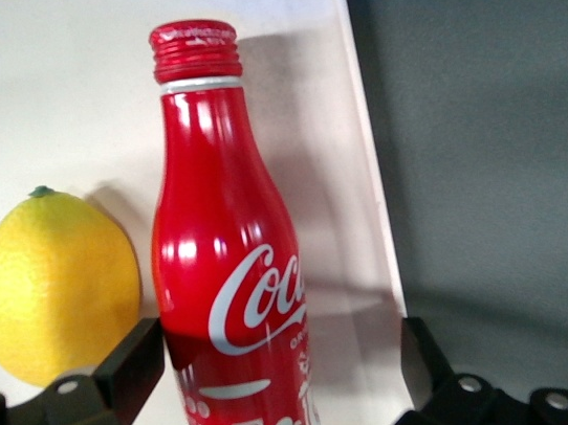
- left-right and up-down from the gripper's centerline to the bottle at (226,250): left 1 cm; up 4 cm
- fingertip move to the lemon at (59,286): left 8 cm; up 2 cm; back 1 cm
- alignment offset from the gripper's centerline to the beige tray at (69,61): left 10 cm; up 11 cm
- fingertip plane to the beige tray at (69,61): 4 cm
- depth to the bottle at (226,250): 12 cm
